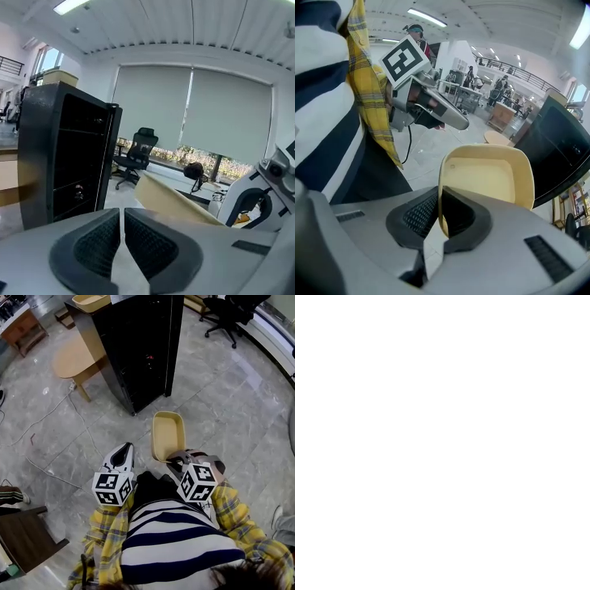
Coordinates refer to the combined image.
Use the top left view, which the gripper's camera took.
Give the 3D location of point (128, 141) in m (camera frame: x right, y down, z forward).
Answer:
(-0.361, -0.123, 2.264)

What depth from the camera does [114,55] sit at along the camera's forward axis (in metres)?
2.14

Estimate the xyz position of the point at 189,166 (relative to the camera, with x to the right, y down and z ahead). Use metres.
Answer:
(0.680, 0.309, 1.956)

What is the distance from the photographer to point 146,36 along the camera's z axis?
5.624 ft

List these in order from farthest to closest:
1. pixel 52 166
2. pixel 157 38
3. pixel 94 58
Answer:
pixel 94 58
pixel 157 38
pixel 52 166

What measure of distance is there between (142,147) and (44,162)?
5.664ft

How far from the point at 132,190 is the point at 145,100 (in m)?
1.60

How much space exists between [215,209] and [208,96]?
5.704 feet

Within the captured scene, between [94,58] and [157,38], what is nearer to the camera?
[157,38]

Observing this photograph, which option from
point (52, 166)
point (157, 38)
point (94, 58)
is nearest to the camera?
point (52, 166)

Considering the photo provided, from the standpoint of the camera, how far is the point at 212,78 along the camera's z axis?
1938 millimetres

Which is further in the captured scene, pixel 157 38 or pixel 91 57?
pixel 91 57

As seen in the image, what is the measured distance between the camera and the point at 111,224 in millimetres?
83

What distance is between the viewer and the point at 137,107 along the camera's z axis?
2207mm

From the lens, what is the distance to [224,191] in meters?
1.58

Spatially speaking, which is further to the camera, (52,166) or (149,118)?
(149,118)

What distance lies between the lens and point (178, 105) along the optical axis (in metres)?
2.07

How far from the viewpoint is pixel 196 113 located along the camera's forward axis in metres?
2.02

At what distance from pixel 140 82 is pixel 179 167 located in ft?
5.76

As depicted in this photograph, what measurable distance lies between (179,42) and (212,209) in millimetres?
2622

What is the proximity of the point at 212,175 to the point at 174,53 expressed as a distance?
2.24m

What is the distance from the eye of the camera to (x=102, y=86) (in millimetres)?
2293

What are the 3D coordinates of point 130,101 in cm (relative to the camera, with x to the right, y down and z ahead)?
(-30.6, -88.2, 222.6)
